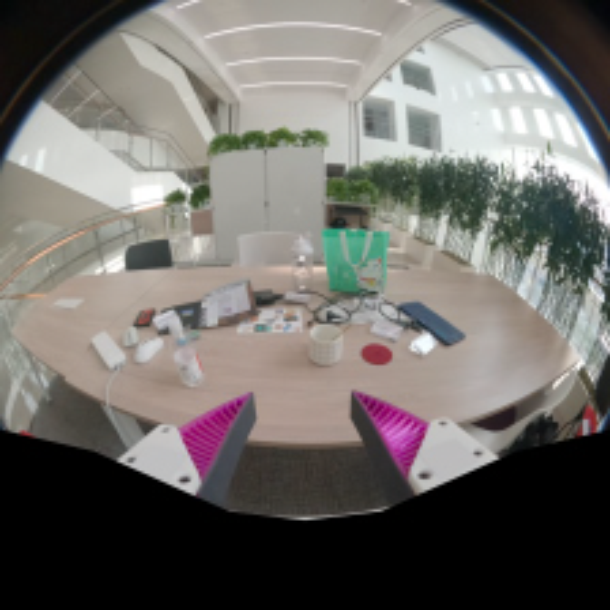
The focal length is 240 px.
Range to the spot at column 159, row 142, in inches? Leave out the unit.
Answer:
155.8
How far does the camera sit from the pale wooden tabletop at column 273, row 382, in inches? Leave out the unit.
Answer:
21.5
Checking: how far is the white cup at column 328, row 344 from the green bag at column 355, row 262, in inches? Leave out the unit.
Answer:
17.6
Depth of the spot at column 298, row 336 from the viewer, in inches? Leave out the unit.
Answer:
28.2
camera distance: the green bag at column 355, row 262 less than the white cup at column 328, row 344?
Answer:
no
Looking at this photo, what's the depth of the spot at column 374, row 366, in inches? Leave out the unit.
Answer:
23.4
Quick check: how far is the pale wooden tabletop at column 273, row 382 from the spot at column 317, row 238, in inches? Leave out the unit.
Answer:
112.9
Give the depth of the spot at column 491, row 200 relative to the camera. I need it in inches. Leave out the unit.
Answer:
80.2
